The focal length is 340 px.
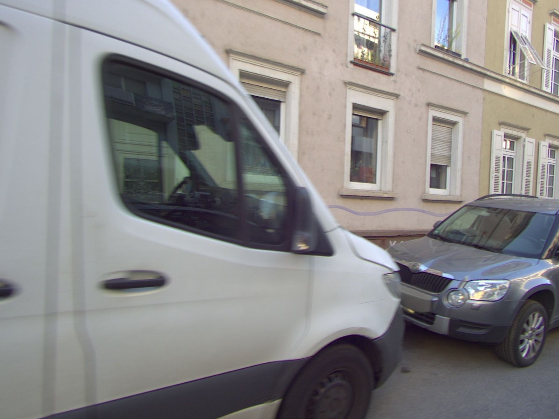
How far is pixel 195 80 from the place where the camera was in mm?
1495

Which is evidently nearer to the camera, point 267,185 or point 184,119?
point 184,119

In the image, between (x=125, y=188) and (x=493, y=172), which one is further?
(x=493, y=172)

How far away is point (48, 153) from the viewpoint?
4.21ft

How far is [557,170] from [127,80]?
13.9 m

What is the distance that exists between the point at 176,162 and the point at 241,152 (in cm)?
34

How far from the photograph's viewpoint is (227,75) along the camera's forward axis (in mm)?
1654

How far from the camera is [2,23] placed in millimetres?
1225

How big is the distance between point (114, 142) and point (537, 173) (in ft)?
41.5

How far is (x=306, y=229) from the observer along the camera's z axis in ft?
5.51

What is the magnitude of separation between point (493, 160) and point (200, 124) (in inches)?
398

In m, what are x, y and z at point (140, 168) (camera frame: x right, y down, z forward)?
(-0.57, -0.16, 1.46)

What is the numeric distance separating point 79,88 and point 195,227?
0.67 meters

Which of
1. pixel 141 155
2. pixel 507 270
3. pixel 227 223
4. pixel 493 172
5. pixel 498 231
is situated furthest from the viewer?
pixel 493 172

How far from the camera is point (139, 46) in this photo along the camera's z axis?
4.15 feet

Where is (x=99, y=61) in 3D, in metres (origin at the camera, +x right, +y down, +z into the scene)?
(-0.68, -0.54, 1.35)

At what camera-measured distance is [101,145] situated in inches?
54.1

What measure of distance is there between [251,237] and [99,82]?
0.94 meters

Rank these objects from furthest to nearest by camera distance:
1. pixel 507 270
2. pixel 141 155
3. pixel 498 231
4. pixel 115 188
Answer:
pixel 498 231, pixel 507 270, pixel 141 155, pixel 115 188

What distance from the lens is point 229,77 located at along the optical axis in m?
1.57

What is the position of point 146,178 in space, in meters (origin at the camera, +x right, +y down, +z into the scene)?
(-0.55, -0.12, 1.46)

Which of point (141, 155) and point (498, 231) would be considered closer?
point (141, 155)

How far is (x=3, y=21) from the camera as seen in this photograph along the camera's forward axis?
1.17 m
